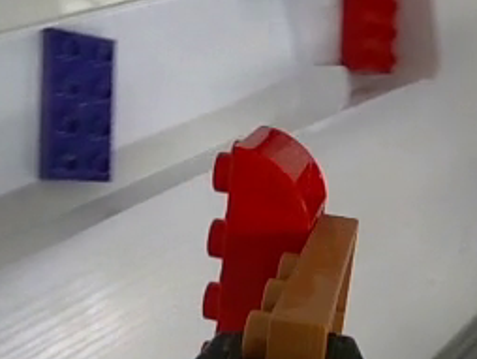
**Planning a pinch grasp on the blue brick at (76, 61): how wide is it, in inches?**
roughly 1.2in

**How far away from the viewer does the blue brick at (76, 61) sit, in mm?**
roughly 314mm

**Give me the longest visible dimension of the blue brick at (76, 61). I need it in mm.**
roughly 61mm

